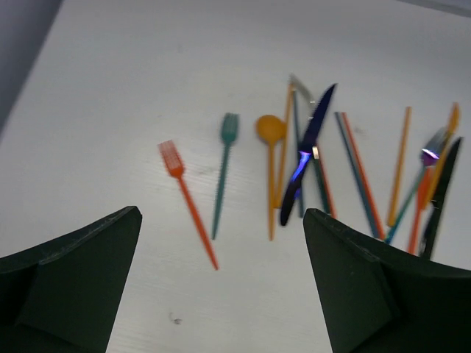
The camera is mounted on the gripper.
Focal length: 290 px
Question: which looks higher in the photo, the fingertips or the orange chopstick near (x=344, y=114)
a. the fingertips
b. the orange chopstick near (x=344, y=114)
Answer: b

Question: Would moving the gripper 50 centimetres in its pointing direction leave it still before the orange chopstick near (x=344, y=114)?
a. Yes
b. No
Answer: b

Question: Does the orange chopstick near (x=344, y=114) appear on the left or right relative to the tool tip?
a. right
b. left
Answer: a

